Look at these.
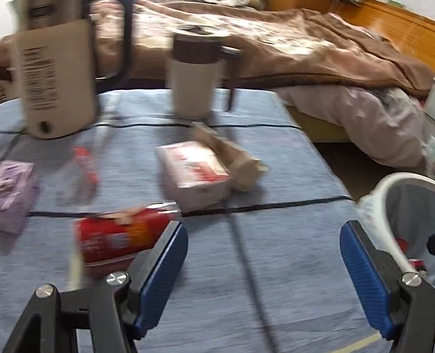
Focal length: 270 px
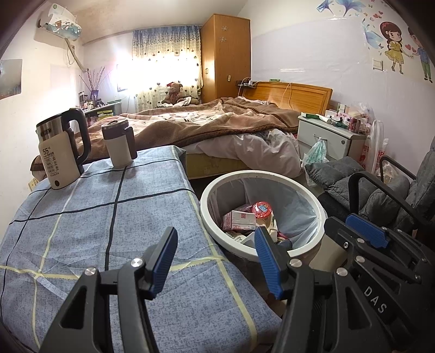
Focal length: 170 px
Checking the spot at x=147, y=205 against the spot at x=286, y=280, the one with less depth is the spot at x=286, y=280.
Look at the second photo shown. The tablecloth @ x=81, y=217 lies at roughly 257 millimetres from the camera.
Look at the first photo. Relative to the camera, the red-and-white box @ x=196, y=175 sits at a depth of 270 millimetres.
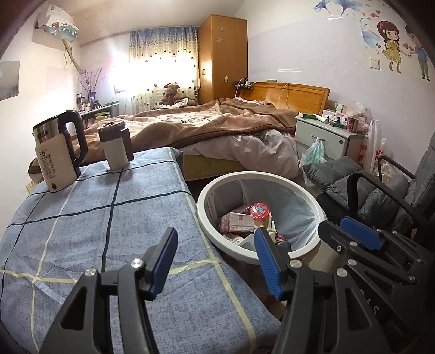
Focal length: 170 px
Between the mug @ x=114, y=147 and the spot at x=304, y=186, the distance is 1061 millimetres.
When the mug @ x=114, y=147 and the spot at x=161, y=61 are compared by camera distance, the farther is the spot at x=161, y=61.
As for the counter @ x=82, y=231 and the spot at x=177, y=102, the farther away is the spot at x=177, y=102.
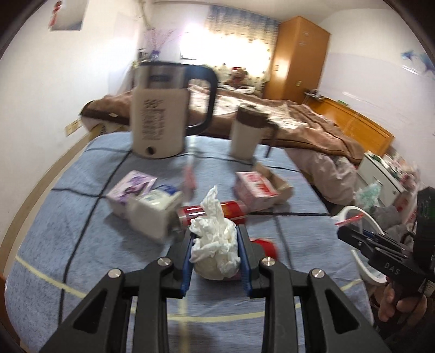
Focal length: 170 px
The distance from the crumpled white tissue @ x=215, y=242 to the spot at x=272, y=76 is 2889 millimetres.
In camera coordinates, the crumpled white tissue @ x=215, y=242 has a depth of 92 millimetres.
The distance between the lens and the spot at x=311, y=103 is 1845 millimetres.
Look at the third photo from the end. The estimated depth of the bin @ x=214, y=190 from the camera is 350 millimetres.
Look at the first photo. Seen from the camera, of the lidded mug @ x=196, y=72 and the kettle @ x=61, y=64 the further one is the lidded mug.
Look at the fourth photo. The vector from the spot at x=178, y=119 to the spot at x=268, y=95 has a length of 2588 millimetres.
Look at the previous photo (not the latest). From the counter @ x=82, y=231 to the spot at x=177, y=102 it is 2716 millimetres.
